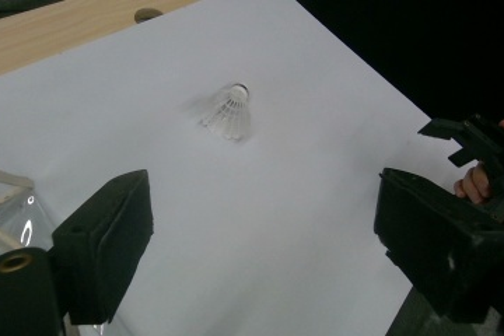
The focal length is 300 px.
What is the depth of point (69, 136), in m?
0.33
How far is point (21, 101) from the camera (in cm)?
33.3
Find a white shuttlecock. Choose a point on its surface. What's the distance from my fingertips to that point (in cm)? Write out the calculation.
Where the fingertips would meet: pixel (260, 188), depth ≈ 11.4 cm
White shuttlecock: pixel (226, 121), depth ≈ 39.5 cm
Forward = object depth - fingertip depth = 39.5 - 11.4 = 28.1 cm
Right of the fingertips ≈ -2.0 cm
Down from the fingertips ≈ -6.8 cm
Total distance = sqrt(forward^2 + right^2 + down^2) = sqrt(28.1^2 + (-2.0)^2 + (-6.8)^2) = 29.0 cm
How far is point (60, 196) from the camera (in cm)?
30.2
